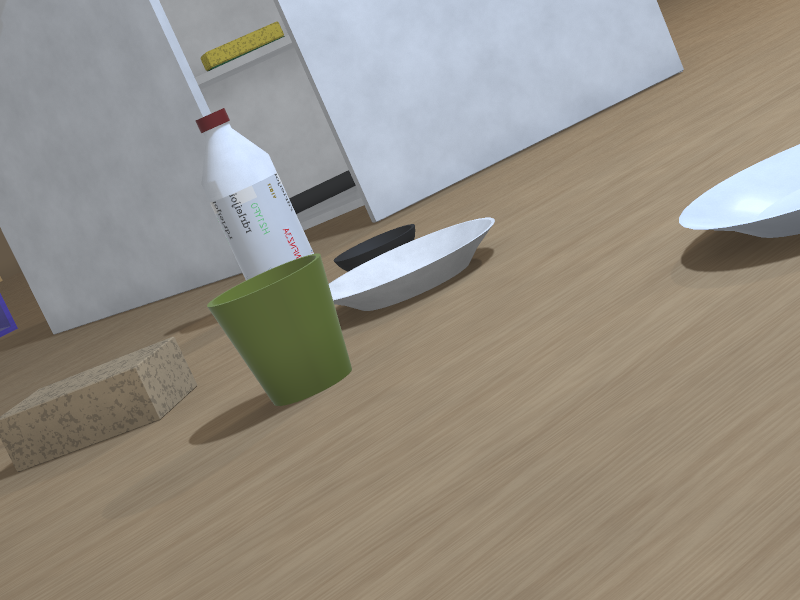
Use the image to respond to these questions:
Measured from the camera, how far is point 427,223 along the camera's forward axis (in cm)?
139.9

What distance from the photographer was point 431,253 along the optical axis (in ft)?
3.732

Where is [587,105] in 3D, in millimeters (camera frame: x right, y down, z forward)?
(224, -232, 1667)

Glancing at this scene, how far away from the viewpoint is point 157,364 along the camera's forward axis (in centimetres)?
103.0

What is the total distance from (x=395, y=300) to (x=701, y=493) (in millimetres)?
587

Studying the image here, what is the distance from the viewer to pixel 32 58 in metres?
1.718

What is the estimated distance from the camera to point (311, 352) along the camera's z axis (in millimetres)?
863

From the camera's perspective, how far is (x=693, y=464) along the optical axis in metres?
0.498

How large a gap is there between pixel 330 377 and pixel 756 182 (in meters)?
0.286

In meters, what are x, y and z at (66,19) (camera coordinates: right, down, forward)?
(-0.396, -0.333, 1.657)

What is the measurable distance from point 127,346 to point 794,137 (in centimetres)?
76.2

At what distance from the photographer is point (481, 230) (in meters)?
1.095

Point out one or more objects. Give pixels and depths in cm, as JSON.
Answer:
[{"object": "cup", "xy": [286, 329], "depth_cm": 85.4}, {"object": "bottle", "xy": [249, 199], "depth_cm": 129.2}]

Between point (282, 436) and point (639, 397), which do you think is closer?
point (639, 397)

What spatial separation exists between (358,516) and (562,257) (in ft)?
1.274

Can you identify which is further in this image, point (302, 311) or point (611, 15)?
point (611, 15)

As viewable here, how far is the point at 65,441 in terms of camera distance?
103.0 cm

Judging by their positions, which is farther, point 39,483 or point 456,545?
point 39,483
